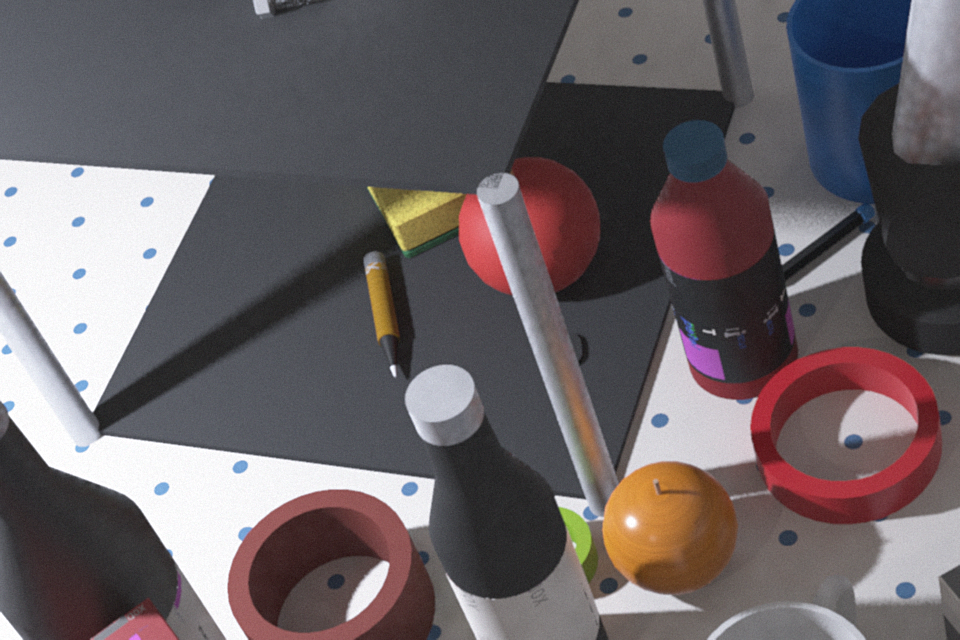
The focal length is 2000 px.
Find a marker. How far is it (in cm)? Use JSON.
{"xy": [383, 307], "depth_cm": 117.4}
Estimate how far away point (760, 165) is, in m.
1.198
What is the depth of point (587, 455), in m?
1.021
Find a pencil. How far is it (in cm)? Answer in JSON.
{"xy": [828, 240], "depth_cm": 113.6}
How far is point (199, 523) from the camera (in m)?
1.128
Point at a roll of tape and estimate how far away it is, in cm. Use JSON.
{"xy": [861, 492], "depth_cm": 100.6}
